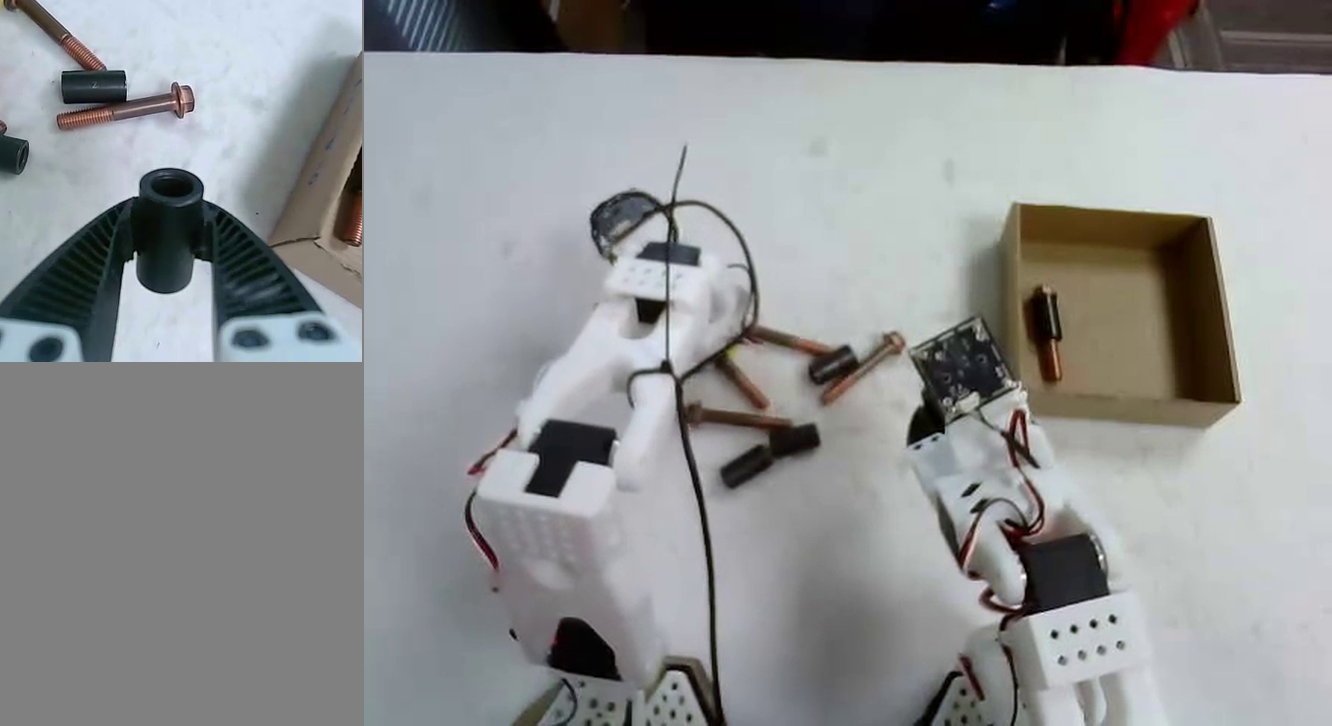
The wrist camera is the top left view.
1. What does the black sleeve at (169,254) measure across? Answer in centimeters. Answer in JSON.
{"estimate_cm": 2.3}
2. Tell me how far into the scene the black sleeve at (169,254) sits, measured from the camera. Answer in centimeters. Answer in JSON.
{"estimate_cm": 12.3}
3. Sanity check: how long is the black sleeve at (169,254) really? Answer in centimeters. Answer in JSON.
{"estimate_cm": 4.2}
